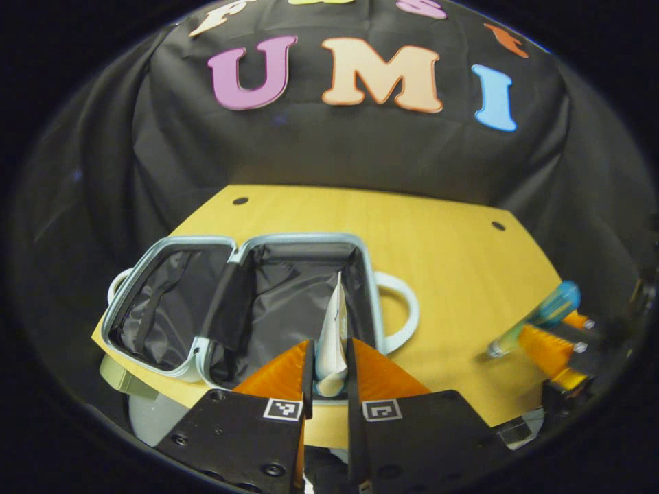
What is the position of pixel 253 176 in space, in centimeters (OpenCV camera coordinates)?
(-26.6, -28.0, 70.3)

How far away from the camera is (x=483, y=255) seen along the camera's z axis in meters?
0.44

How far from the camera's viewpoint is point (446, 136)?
0.49 m

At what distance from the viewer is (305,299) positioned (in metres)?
0.35

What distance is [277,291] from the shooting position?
361mm

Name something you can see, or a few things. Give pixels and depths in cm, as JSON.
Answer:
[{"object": "cream tube", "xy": [333, 336], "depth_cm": 11.9}, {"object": "open suitcase", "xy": [252, 302], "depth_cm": 34.1}]

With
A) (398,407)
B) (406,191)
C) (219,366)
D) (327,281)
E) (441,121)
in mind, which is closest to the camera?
(398,407)

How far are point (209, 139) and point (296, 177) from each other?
358mm

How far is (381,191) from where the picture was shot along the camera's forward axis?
26.95 inches

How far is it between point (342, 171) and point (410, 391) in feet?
2.20

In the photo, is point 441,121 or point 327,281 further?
point 441,121

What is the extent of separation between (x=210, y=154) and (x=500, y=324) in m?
0.98

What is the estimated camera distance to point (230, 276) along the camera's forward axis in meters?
0.32

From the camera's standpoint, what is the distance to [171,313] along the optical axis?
0.28 m

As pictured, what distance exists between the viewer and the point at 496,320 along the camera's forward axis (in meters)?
0.30

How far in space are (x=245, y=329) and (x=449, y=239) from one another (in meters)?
0.50

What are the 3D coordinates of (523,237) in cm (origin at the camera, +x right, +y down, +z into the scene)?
(61.8, -3.9, 49.8)

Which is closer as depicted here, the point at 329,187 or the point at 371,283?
the point at 371,283
